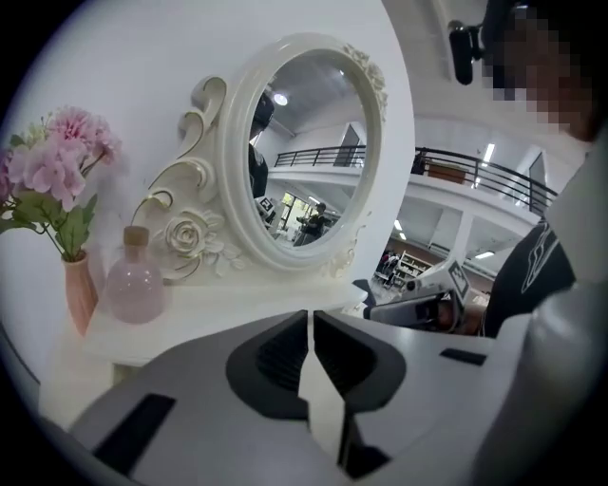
Q: The spot at pixel (x=389, y=166) and the spot at pixel (x=403, y=146): distance, in centimeters?
A: 28.1
Q: Estimate the real-world distance between the spot at pixel (x=361, y=277) and the spot at pixel (x=304, y=370). [centimeters]
A: 81.7
Q: Check whether the distance from the camera to the spot at pixel (x=403, y=146) exceeds 29 centimeters.
A: Yes.
Q: Which is farther out, the spot at pixel (x=203, y=328) or the spot at pixel (x=248, y=176)?
A: spot at pixel (x=248, y=176)
Q: distance the spot at pixel (x=235, y=314) and the spot at pixel (x=248, y=176)
[centimeters]
A: 22.6
Q: Does the spot at pixel (x=389, y=166) or the spot at pixel (x=235, y=314) sit farther from the camera?
A: spot at pixel (x=389, y=166)
